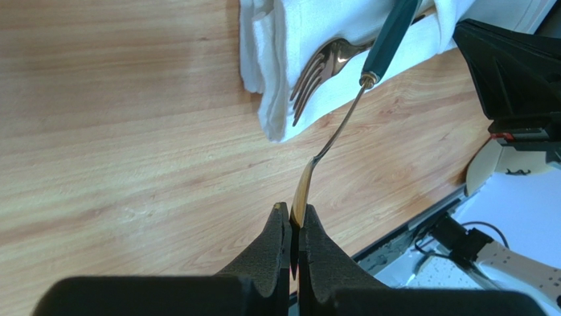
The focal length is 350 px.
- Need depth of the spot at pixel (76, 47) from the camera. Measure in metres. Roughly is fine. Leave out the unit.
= 0.13
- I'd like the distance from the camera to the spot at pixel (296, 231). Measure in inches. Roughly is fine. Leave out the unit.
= 4
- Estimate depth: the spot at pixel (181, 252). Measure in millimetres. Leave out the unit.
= 237
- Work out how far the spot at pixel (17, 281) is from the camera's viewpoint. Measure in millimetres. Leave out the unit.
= 168
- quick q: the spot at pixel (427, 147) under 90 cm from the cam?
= yes
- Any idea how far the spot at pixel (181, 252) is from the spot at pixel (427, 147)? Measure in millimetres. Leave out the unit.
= 335
